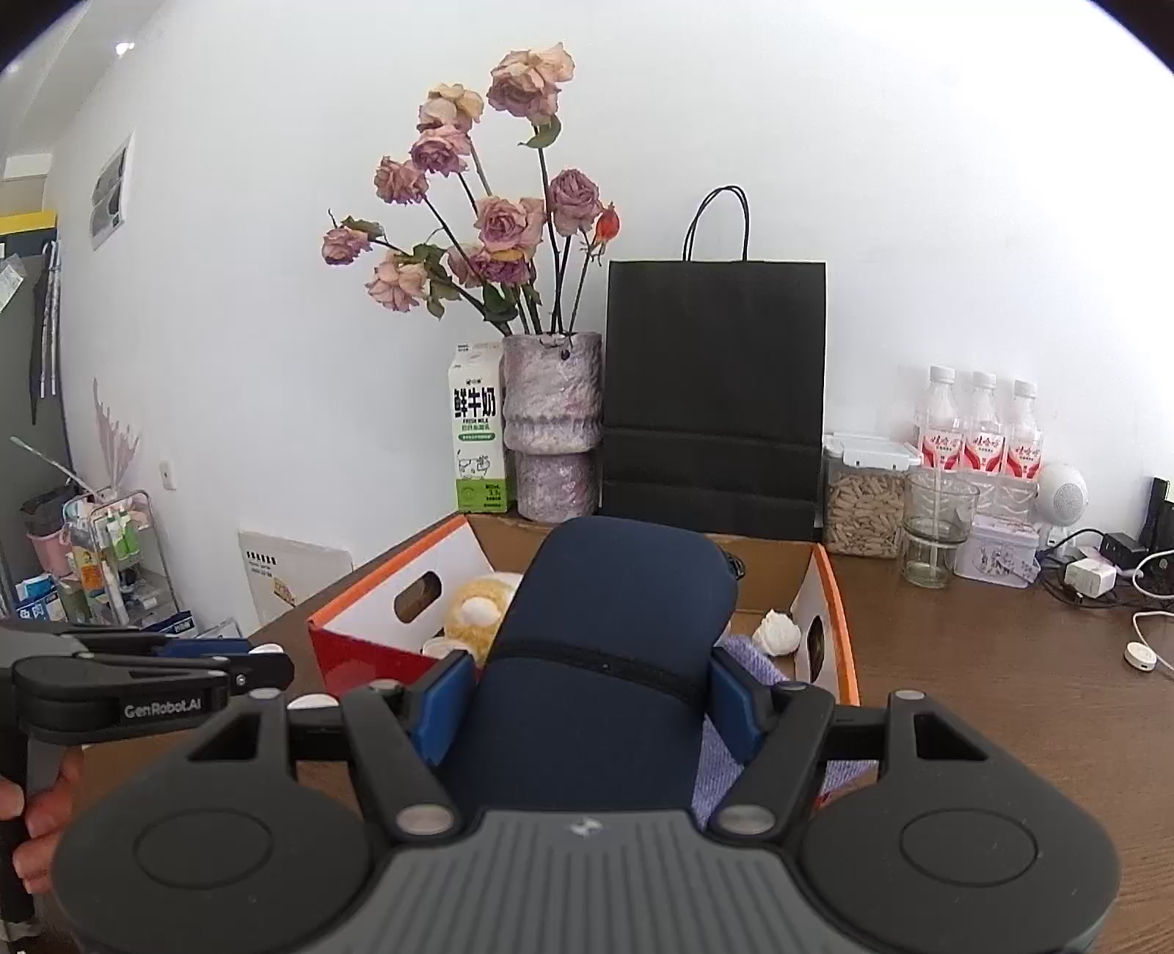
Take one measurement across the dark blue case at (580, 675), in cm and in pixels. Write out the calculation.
Real size ≈ 5.1 cm
Edges: (490, 655), (706, 703)
Size in pixels = sqrt((706 - 490)^2 + (703 - 655)^2) = 221 px
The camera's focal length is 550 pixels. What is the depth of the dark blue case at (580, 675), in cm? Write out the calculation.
Depth = focal length * real size / size in pixels = 550 * 5.1 / 221 = 12.7 cm
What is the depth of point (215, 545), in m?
1.26
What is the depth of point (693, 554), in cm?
13.9
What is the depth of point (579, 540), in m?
0.14
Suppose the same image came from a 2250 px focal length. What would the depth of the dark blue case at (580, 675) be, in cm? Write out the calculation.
Depth = focal length * real size / size in pixels = 2250 * 5.1 / 221 = 51.9 cm
